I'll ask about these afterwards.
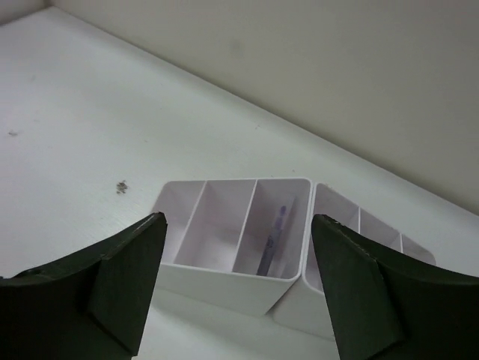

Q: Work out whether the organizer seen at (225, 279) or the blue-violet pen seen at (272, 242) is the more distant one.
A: the blue-violet pen
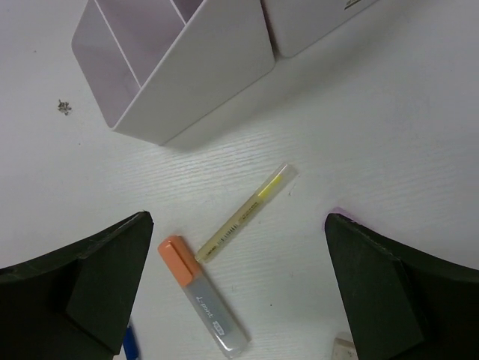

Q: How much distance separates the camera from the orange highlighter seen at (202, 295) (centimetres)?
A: approximately 25.8 centimetres
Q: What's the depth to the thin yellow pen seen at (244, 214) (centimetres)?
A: approximately 25.8 centimetres
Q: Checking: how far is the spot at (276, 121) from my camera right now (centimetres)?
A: approximately 26.5 centimetres
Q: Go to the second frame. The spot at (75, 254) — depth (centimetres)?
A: approximately 9.1 centimetres
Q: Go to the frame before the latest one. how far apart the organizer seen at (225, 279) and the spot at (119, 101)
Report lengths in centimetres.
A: approximately 38.4 centimetres
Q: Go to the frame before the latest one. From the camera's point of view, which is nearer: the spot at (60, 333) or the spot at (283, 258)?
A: the spot at (60, 333)
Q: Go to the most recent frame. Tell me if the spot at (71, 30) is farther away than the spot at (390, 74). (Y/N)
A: Y
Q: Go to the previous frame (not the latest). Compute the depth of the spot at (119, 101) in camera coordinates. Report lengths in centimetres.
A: approximately 49.3 centimetres
